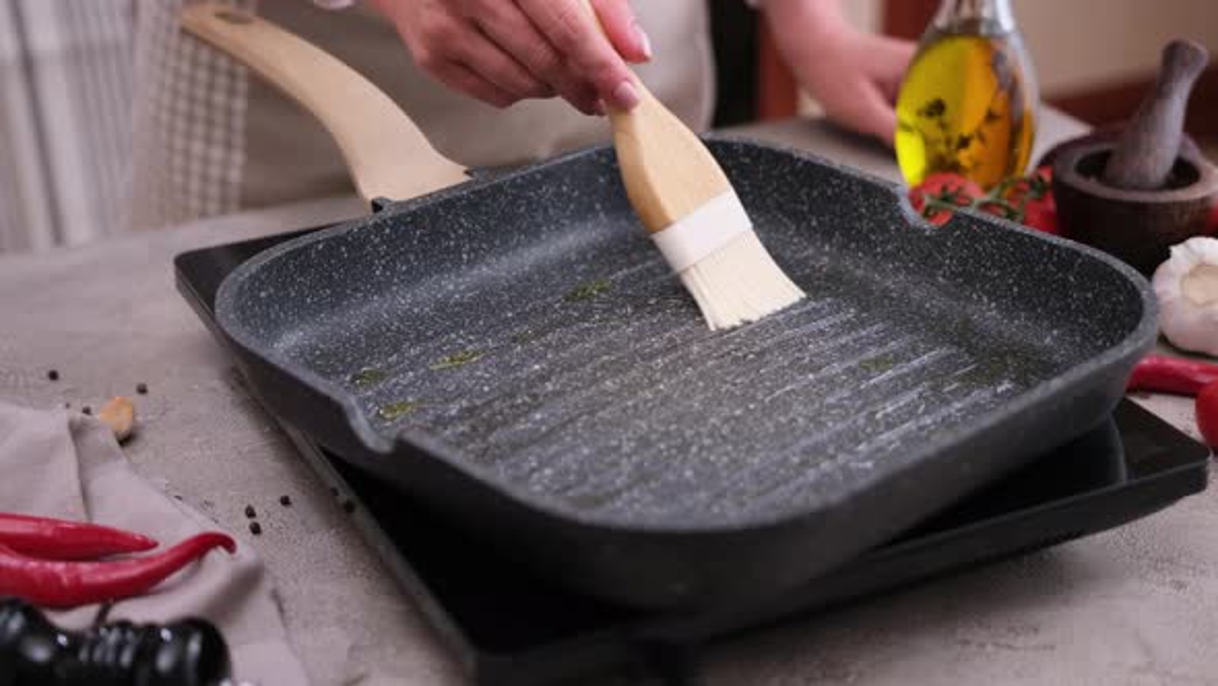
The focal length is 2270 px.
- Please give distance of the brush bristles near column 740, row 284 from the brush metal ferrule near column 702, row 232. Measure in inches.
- 1.0 in.
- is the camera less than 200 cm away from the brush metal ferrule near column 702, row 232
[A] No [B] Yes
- B
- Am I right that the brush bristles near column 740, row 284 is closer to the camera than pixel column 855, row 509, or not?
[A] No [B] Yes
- A
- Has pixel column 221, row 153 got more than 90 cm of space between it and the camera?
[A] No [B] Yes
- B
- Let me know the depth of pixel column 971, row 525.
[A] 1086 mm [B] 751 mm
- B
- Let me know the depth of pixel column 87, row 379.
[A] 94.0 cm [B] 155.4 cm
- A
